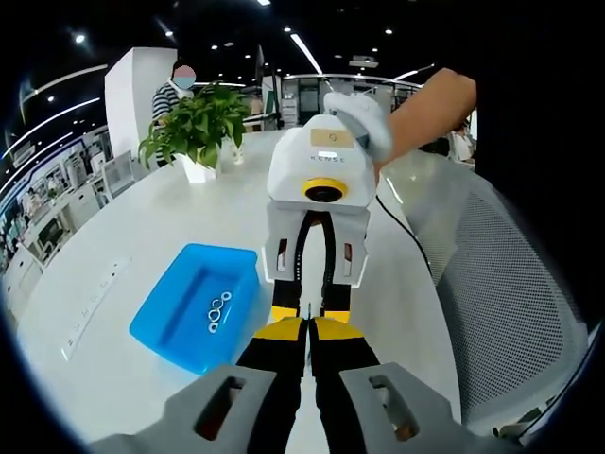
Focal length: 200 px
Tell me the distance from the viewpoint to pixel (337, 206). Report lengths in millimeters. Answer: 152 millimeters
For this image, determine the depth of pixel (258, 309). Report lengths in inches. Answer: 9.3 inches
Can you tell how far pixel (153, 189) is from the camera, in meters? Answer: 0.641 meters
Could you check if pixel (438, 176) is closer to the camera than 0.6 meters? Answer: yes
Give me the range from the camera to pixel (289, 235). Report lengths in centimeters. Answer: 16.2 centimeters
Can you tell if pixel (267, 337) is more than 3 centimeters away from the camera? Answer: yes
